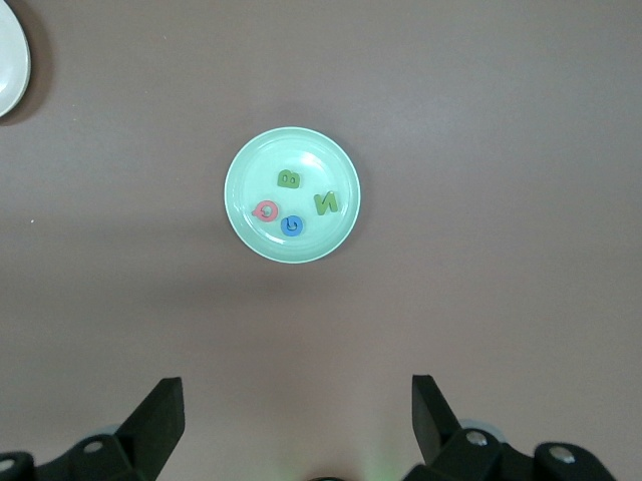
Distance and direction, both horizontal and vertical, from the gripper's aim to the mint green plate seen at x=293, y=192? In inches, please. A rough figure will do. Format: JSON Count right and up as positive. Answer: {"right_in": -1, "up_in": 3}
